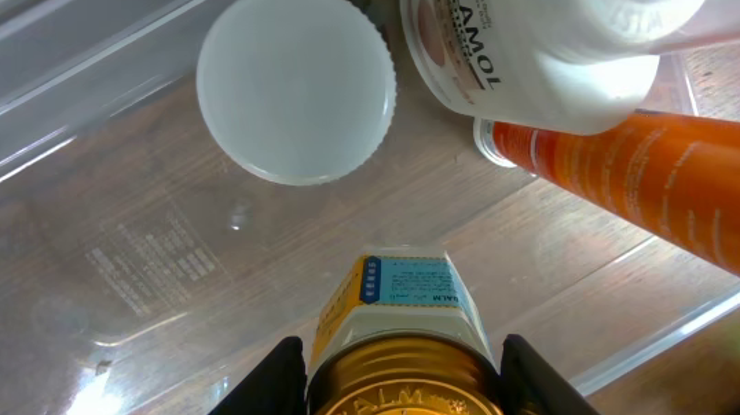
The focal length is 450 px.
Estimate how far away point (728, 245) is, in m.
0.077
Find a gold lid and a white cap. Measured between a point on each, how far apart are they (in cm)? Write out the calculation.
Gold lid: at (402, 393), depth ≈ 7.6 cm
White cap: at (295, 72), depth ≈ 11.7 cm
Offset across the image ≈ 7.3 cm
Depth offset = 11.7 − 7.6 = 4.1 cm
Distance = √(offset across the image² + depth offset²) = √(7.3² + 4.1²) = 8.4 cm
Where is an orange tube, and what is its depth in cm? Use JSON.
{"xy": [732, 187], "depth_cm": 7.6}
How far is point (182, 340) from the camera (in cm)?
20.0
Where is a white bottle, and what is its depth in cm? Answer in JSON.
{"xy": [534, 28], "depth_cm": 8.5}
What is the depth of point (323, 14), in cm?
11.3
